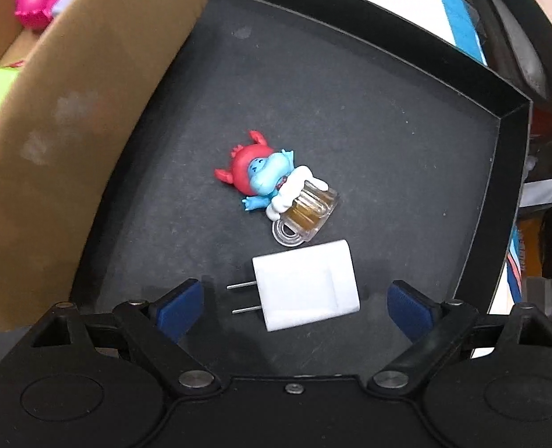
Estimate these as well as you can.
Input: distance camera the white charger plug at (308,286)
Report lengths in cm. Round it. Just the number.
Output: 15
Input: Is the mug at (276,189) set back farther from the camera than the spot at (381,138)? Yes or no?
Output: No
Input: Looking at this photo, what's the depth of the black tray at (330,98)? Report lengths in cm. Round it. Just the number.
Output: 17
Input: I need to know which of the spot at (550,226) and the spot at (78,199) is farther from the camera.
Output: spot at (550,226)
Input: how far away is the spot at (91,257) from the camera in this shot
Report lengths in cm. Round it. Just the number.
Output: 16
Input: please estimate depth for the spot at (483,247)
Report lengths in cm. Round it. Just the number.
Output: 16
